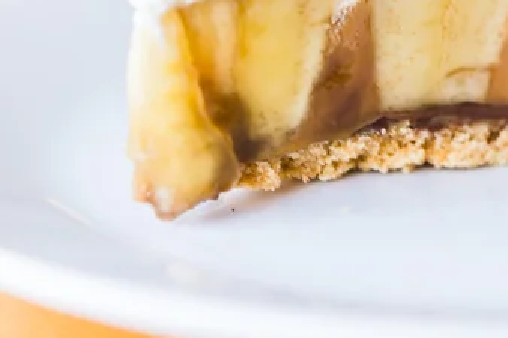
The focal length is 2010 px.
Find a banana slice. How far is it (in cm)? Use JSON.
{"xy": [173, 123], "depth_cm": 29.8}
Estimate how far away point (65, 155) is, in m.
0.311
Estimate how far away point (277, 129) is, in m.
0.309
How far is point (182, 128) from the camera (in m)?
0.298
